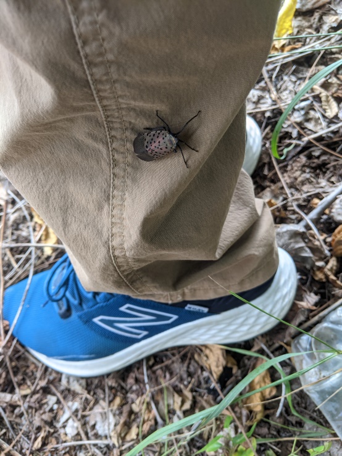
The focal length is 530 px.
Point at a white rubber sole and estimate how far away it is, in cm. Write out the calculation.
Pixel: (200, 328)
Opposite edges: (59, 371), (294, 293)
Apparent size = sqrt((294 - 59)**2 + (371 - 293)**2) = 248 px
Actual size ~ 25.2 cm
Distance = focal length * actual size / apparent size = 530 * 25.2 / 248 = 53.9 cm
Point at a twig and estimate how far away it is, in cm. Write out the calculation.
Pixel: (297, 207)
Opposite edges: (270, 150), (329, 255)
Apparent size = sqrt((329 - 270)**2 + (255 - 150)**2) = 120 px
Actual size ~ 12.7 cm
Distance = focal length * actual size / apparent size = 530 * 12.7 / 120 = 56.1 cm
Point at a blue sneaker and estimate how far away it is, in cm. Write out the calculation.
Pixel: (132, 321)
Opposite edges: (11, 323), (290, 306)
Apparent size = sqrt((290 - 11)**2 + (323 - 306)**2) = 280 px
Actual size ~ 28.4 cm
Distance = focal length * actual size / apparent size = 530 * 28.4 / 280 = 53.8 cm
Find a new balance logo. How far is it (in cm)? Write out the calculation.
Pixel: (134, 321)
Opposite edges: (94, 322), (178, 317)
Apparent size = sqrt((178 - 94)**2 + (322 - 317)**2) = 84 px
Actual size ~ 8.3 cm
Distance = focal length * actual size / apparent size = 530 * 8.3 / 84 = 52.4 cm
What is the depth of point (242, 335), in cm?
54.2
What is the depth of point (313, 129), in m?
0.625
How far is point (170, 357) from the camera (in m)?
0.580
